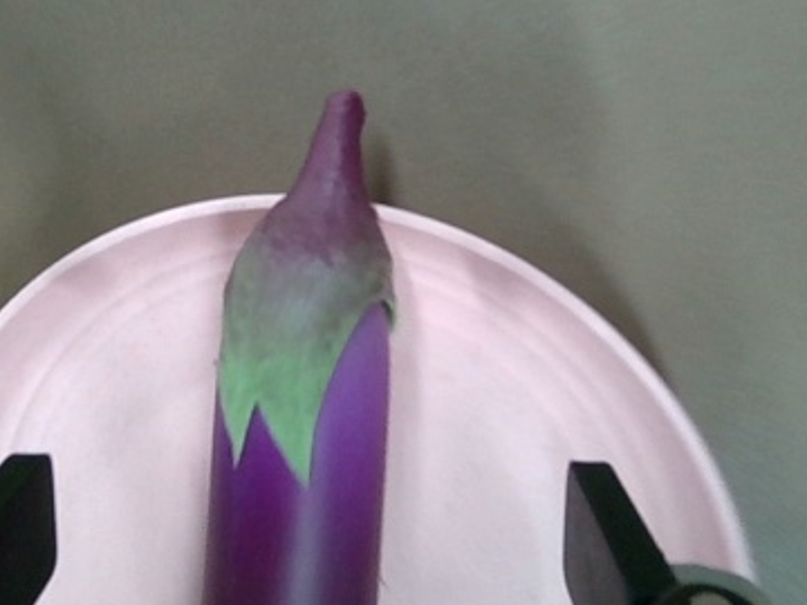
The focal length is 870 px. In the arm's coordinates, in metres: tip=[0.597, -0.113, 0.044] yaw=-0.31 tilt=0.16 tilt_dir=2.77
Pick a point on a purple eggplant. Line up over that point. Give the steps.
Purple eggplant: at (301, 408)
Where the gripper would land: (311, 510)
Offset right in the image ≈ -0.001 m
Offset up in the image ≈ 0.022 m
Image right, in the arm's axes = (cos(yaw), sin(yaw)) = (cos(-0.31), sin(-0.31)) = (0.952, -0.305)
Image up, in the arm's axes = (-sin(yaw), cos(yaw)) = (0.305, 0.952)
Move = offset right · image right + offset up · image up = -0.001 · (0.952, -0.305) + 0.022 · (0.305, 0.952) = (0.006, 0.021) m
New position = tip + move = (0.597, -0.113) + (0.006, 0.021) = (0.603, -0.092) m
Distance to move = √(0.006² + 0.021²) = 0.022 m
Lined up to begin with (within 0.02 m)? 0.022 ≥ 0.02, so no
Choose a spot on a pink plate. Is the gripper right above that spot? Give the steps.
Pink plate: at (93, 373)
Where the gripper would land: (311, 510)
Offset right in the image ≈ -0.065 m
Offset up in the image ≈ 0.012 m
Image right, in the arm's axes = (cos(yaw), sin(yaw)) = (cos(-0.31), sin(-0.31)) = (0.952, -0.305)
Image up, in the arm's axes = (-sin(yaw), cos(yaw)) = (0.305, 0.952)
Move = offset right · image right + offset up · image up = -0.065 · (0.952, -0.305) + 0.012 · (0.305, 0.952) = (-0.058, 0.031) m
New position = tip + move = (0.597, -0.113) + (-0.058, 0.031) = (0.539, -0.082) m
Distance to move = √((-0.058)² + 0.031²) = 0.066 m
Lined up (within 0.02 m)? 0.066 ≥ 0.02, so no
